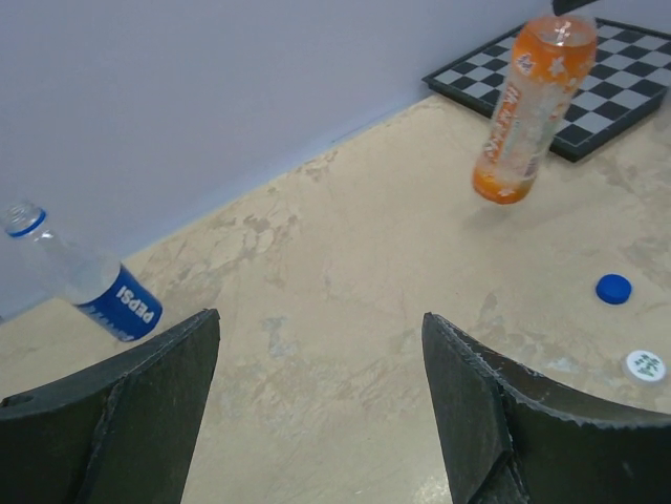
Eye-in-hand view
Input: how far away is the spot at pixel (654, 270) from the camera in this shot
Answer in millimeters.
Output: 420 mm
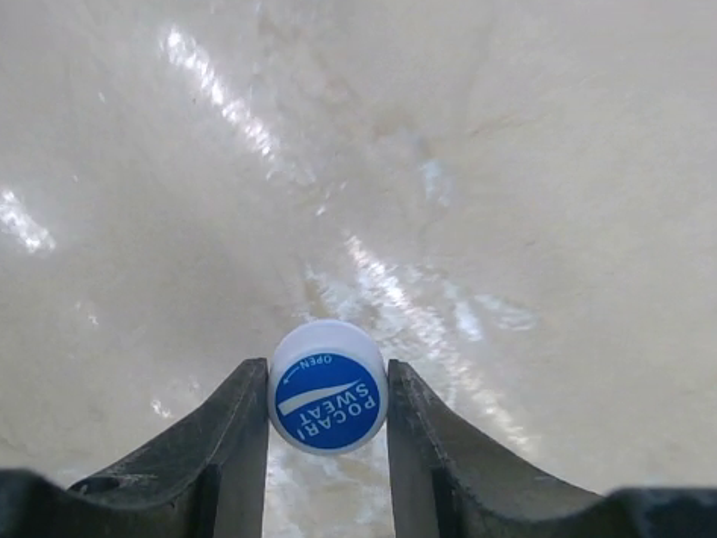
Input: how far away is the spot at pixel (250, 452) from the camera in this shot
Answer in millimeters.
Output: 108 mm
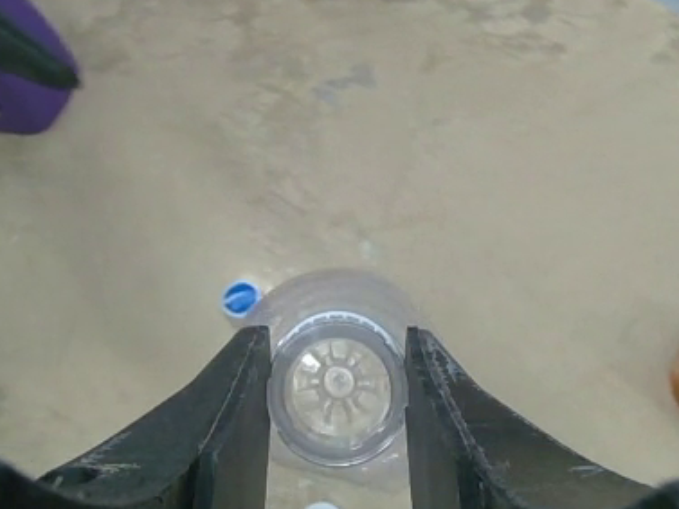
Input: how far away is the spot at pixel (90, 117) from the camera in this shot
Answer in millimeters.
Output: 625 mm
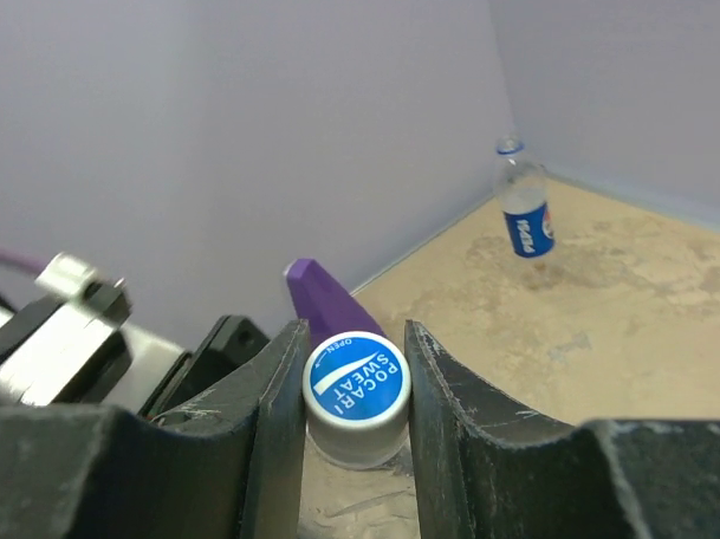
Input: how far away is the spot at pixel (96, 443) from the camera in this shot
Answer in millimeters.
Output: 35 mm
